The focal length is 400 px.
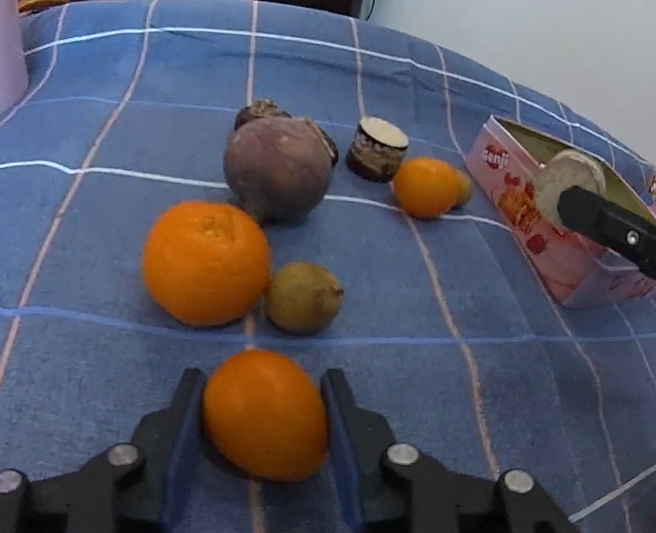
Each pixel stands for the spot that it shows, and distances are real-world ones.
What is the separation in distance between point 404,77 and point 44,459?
359mm

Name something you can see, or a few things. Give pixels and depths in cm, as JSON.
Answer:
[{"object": "brown-green fruit", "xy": [303, 298], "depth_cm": 13.6}, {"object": "box", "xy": [540, 226], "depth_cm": 23.2}, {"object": "purple root", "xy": [277, 171], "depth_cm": 16.0}, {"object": "small orange", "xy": [265, 415], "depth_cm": 9.5}]

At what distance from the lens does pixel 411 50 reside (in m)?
0.327

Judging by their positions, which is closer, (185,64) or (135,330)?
(135,330)

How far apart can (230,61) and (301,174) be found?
0.184m

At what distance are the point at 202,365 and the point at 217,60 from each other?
10.05 inches

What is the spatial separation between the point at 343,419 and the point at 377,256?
108 mm

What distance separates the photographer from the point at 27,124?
0.192 m

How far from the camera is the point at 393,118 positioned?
309 mm

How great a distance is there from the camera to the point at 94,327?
12.0cm

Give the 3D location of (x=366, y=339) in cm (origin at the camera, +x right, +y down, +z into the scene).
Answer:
(1.6, 2.9, 15.4)

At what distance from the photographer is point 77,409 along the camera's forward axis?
0.324ft

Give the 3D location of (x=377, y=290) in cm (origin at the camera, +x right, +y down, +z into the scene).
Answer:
(2.2, 1.0, 17.5)

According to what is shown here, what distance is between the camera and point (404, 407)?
0.452 ft

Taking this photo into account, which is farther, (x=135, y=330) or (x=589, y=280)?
(x=589, y=280)

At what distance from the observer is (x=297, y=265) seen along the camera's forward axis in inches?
5.64

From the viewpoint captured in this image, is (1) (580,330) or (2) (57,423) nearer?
(2) (57,423)

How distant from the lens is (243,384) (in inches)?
3.91
